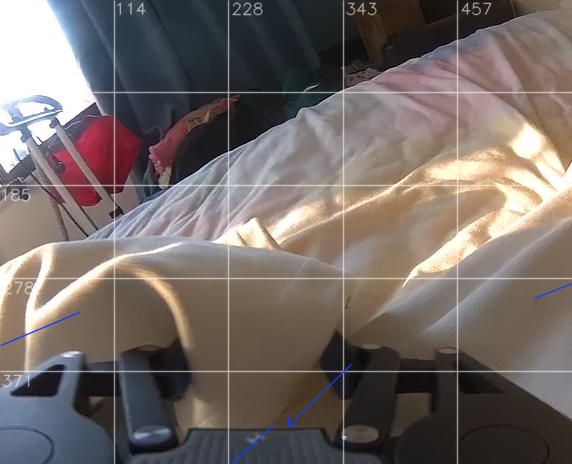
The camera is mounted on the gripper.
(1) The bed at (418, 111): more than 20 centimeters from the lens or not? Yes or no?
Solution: yes
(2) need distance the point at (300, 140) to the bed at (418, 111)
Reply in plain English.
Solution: Just about 15.8 centimeters.
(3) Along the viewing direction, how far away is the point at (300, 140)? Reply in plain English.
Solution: About 45.7 centimeters.
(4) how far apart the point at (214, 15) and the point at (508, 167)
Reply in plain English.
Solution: Estimated: 144.6 centimeters.
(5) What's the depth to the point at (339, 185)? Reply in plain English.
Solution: Roughly 33.7 centimeters.
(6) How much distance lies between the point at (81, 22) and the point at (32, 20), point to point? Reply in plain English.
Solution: Looks like 39.2 centimeters.
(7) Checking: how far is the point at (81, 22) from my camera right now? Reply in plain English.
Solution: Estimated at 111.7 centimeters.
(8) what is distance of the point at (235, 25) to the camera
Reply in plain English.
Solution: Roughly 133.1 centimeters from the viewpoint.
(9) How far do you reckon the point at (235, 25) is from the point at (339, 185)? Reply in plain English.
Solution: The distance is about 133.1 centimeters.
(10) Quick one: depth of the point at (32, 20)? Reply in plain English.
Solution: About 115.8 centimeters from the camera.
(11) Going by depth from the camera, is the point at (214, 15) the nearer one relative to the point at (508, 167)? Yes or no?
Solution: no
